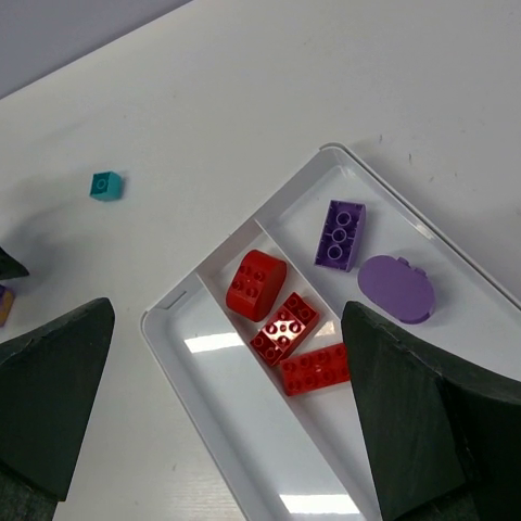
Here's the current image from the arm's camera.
To crop this photo so the small teal cube @ (107, 183) is cut out but the purple studded brick @ (339, 243) stays in, which side should be trimmed: right or left? -> left
From the camera's view, the space between the purple studded brick @ (339, 243) and the small teal cube @ (107, 183) lies on which side of the small teal cube @ (107, 183), left or right? -> right
